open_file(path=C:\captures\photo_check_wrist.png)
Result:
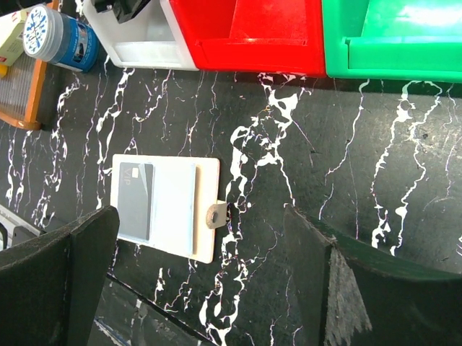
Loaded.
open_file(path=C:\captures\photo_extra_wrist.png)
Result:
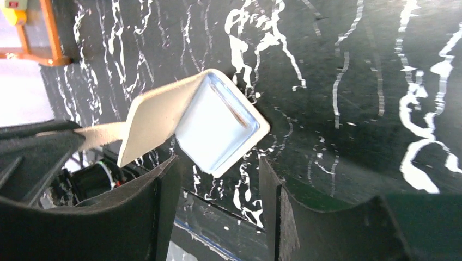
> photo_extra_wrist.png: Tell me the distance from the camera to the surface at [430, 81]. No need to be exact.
~14 centimetres.
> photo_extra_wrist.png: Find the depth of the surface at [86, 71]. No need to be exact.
~40 centimetres.
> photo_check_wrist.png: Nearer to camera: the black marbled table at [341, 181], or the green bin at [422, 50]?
The green bin.
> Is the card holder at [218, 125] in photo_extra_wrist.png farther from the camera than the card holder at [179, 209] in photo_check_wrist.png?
No.
